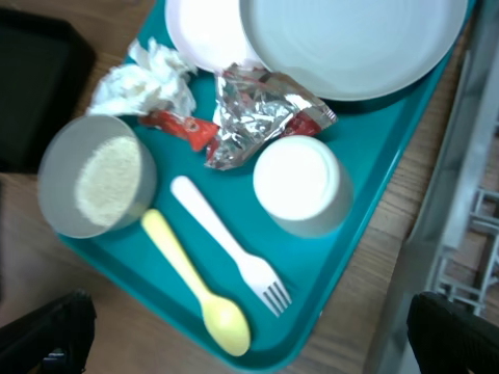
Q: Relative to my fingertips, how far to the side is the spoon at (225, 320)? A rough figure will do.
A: left by 23 millimeters
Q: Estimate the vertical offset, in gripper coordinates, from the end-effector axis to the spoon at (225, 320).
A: down by 155 millimeters
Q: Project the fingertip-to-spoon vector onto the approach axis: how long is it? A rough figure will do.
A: 144 millimeters
